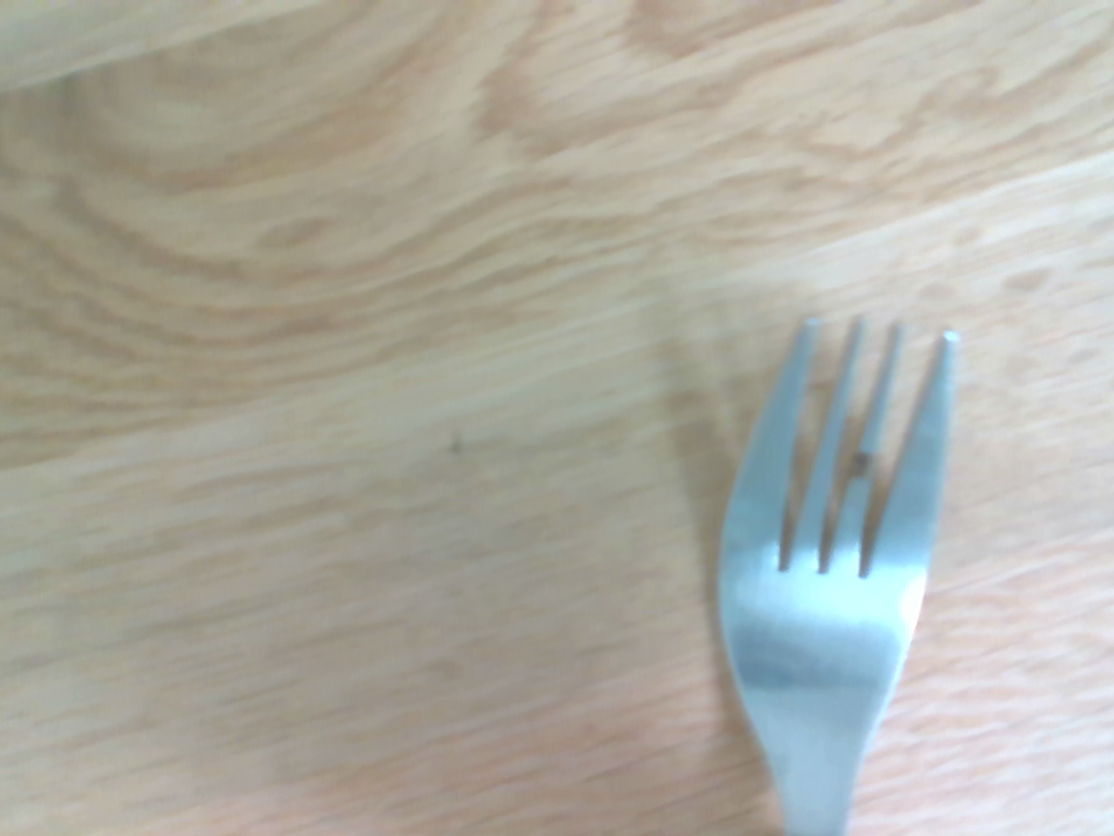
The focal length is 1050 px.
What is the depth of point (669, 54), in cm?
14.8
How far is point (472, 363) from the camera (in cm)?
14.6
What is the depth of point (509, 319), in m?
0.146
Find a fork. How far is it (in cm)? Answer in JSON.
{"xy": [818, 631], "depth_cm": 14.3}
